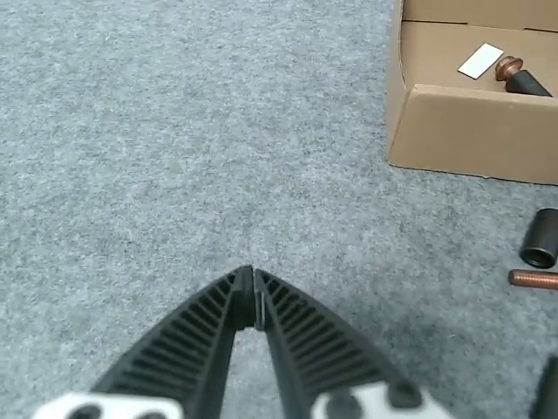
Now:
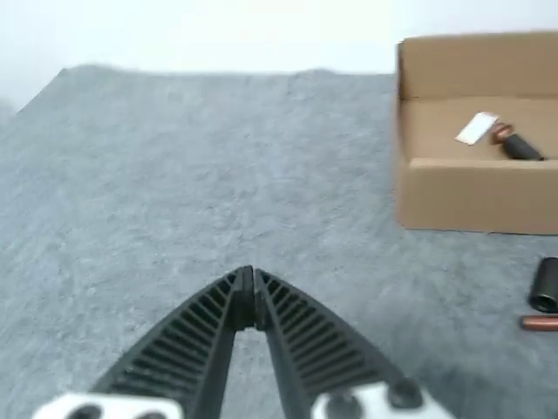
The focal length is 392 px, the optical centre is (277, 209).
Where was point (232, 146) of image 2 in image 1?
[203, 58]
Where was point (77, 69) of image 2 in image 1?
out of view
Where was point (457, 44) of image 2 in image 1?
out of view
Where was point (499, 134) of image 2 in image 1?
[507, 69]
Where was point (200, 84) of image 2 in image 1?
out of view
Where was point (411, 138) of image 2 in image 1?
[409, 65]
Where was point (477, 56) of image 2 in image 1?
out of view
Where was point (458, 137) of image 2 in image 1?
[461, 68]
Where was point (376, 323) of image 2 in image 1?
[354, 269]
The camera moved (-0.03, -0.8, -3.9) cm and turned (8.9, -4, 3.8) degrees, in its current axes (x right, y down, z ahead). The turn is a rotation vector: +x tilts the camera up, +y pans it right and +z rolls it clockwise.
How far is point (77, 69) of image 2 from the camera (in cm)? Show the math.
Match in image 1: out of view, so can't triangulate
Depth ≈ 56.8 cm
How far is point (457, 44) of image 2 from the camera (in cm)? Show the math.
Match in image 1: out of view, so can't triangulate
Depth ≈ 37.5 cm
